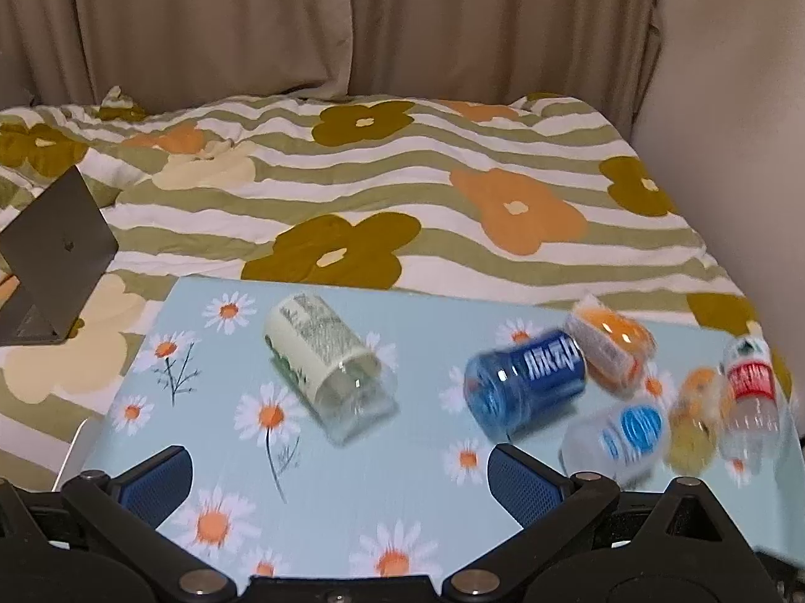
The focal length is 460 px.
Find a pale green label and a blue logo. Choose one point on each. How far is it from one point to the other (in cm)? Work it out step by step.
Pale green label: pixel (328, 365), depth ≈ 32.6 cm
Blue logo: pixel (642, 427), depth ≈ 27.8 cm
Gap in the image plane ≈ 23.2 cm
Depth gap = 32.6 - 27.8 = 4.8 cm
Distance = √(gap in the image plane² + depth gap²) = √(23.2² + 4.8²) = 23.7 cm
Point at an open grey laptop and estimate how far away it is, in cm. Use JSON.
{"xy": [50, 263], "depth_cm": 63.9}
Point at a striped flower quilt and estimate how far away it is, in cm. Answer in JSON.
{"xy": [349, 189], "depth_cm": 89.3}
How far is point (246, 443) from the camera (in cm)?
35.2
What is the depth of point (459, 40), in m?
1.150
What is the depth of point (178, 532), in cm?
30.4
